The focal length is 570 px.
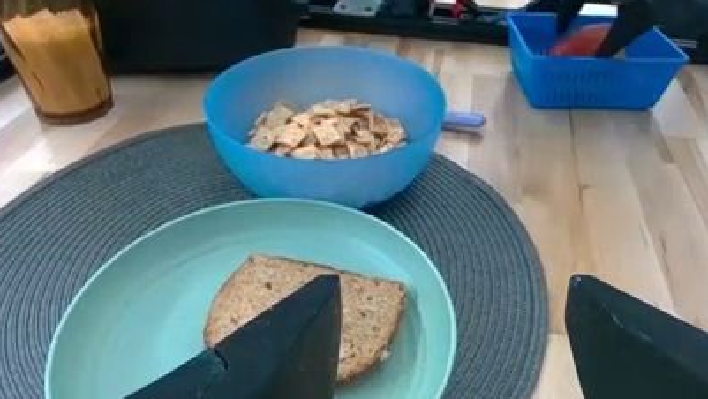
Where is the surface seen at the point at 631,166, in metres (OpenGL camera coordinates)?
(0.233, 0.028, -0.461)

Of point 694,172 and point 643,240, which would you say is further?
point 694,172

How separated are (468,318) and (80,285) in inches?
9.27

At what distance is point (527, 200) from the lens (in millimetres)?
427

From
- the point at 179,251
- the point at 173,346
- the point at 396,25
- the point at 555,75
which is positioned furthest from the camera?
the point at 396,25

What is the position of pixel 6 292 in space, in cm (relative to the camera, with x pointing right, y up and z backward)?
(-20.6, -5.5, -35.7)

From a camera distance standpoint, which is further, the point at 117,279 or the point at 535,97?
the point at 535,97

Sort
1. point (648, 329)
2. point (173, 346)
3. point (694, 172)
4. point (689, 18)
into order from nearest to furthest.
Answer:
point (648, 329)
point (173, 346)
point (689, 18)
point (694, 172)

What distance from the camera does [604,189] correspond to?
43.7 centimetres

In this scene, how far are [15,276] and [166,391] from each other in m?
0.356

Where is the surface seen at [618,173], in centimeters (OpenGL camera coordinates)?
(21.9, 2.1, -45.4)

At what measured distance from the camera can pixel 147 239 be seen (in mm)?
341

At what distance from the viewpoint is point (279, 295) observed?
32.4 cm

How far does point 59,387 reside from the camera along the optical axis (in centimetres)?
27.2

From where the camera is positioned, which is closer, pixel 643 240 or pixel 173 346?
pixel 173 346

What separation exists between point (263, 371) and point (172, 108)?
0.503 m

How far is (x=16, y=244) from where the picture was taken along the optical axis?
1.283 feet

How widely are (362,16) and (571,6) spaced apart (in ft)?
0.828

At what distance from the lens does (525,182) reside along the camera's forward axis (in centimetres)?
44.4

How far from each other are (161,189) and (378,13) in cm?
36.7

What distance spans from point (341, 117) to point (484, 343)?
0.223m

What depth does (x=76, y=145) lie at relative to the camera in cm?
48.8

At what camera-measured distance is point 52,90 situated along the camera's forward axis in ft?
1.633
